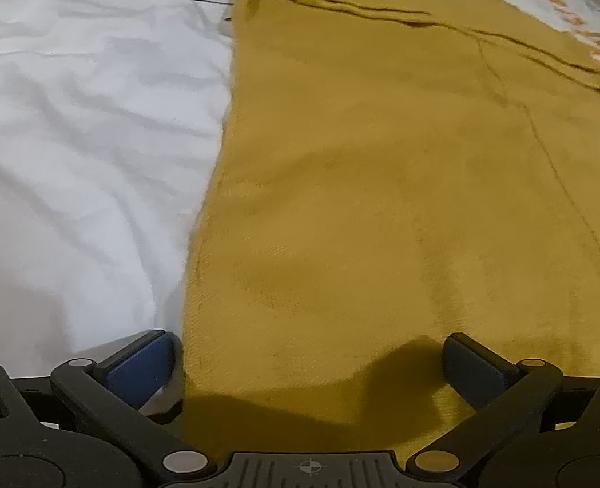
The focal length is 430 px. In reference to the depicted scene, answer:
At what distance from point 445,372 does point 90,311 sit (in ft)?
0.372

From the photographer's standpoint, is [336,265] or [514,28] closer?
[336,265]

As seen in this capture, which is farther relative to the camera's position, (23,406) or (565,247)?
(565,247)

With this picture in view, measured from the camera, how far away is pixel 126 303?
123 millimetres

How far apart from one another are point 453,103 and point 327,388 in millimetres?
179

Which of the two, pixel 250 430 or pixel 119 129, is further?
pixel 119 129

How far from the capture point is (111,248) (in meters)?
0.131

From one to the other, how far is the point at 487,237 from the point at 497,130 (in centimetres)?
8.5

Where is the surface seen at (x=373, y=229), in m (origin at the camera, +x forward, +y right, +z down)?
(0.160, 0.028, -0.006)

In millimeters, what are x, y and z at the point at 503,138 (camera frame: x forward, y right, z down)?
(215, 114, -60)

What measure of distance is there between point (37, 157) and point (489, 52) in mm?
306

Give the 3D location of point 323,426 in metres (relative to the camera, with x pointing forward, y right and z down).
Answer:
(0.116, 0.007, 0.053)

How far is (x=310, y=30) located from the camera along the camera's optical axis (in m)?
0.240

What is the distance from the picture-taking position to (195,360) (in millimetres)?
120

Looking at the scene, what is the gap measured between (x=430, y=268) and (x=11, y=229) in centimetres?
15.4

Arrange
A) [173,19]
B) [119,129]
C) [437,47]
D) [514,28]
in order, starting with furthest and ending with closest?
[514,28]
[437,47]
[173,19]
[119,129]

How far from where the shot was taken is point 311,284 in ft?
0.465

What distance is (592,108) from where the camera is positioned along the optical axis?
0.286 meters

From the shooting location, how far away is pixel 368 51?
23.8cm

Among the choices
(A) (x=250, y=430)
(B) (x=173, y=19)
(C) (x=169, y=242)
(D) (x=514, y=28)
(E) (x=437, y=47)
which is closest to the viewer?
(A) (x=250, y=430)

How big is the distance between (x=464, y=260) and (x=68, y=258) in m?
0.146

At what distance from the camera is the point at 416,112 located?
0.209 meters

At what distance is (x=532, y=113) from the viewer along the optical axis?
24.1cm
